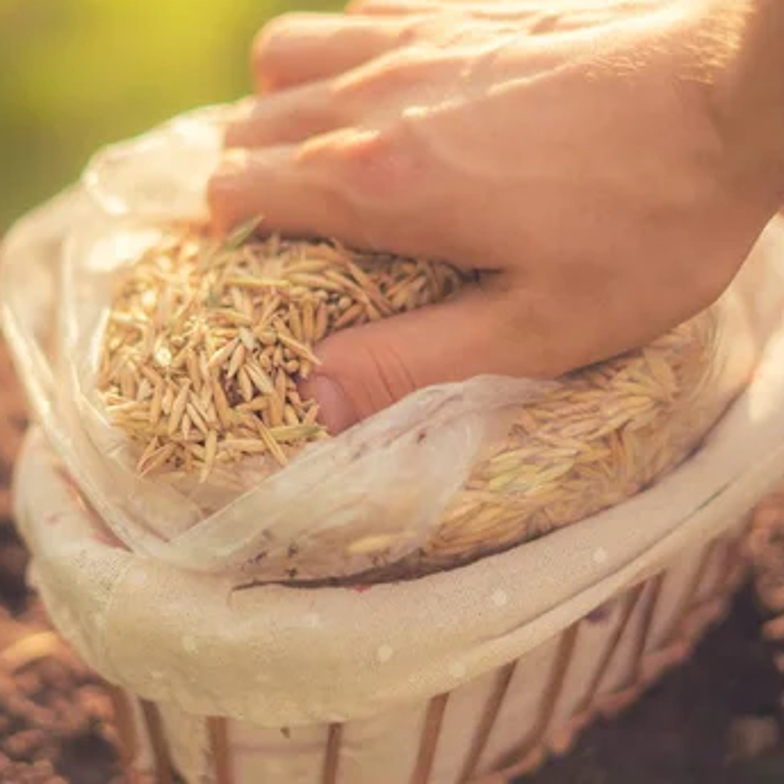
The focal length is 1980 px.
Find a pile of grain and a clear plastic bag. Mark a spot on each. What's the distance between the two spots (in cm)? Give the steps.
Pile of grain: pixel (258, 352), depth ≈ 45.3 cm
Clear plastic bag: pixel (365, 466), depth ≈ 43.2 cm
Offset in the image plane ≈ 3.4 cm
Depth offset = 45.3 - 43.2 = 2.1 cm
Distance = sqrt(offset in the image plane^2 + depth offset^2) = sqrt(3.4^2 + 2.1^2) = 4.0 cm
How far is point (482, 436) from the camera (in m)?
0.45
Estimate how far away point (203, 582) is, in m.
0.44
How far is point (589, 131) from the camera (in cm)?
45.0
